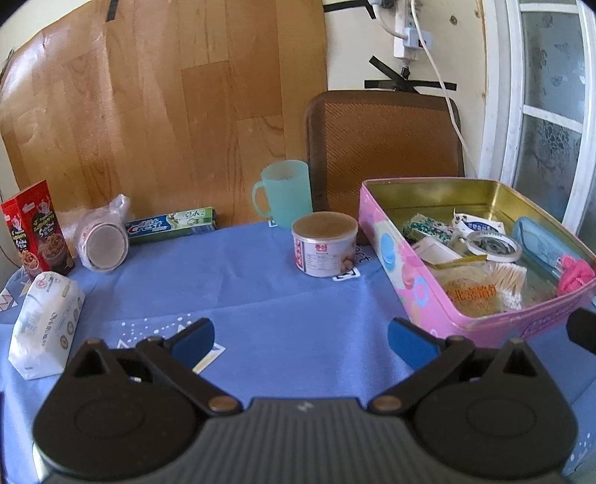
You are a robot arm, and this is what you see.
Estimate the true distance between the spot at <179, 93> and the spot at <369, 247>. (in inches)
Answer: approx. 16.7 inches
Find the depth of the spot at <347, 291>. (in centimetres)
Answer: approx. 31.3 centimetres
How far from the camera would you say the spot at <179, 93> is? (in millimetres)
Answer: approx. 398 millimetres
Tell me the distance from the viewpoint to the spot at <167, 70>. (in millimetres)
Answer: approx. 368 millimetres
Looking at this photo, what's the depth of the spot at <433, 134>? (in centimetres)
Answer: approx. 49.5 centimetres
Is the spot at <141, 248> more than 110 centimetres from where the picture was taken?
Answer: no
